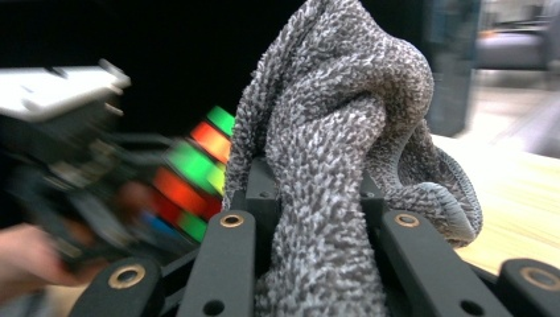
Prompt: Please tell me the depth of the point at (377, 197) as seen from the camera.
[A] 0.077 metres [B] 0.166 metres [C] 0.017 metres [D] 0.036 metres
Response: [A] 0.077 metres

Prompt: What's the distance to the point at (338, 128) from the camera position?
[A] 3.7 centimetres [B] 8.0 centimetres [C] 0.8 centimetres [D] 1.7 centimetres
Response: [B] 8.0 centimetres

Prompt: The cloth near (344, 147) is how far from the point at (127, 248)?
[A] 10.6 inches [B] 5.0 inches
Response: [B] 5.0 inches

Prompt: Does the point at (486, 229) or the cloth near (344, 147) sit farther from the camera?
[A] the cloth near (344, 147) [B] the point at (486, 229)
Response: [B] the point at (486, 229)

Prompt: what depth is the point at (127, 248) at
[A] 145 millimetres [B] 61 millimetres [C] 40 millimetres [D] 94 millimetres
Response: [A] 145 millimetres

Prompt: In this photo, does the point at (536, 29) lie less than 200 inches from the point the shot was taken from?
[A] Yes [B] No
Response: [A] Yes

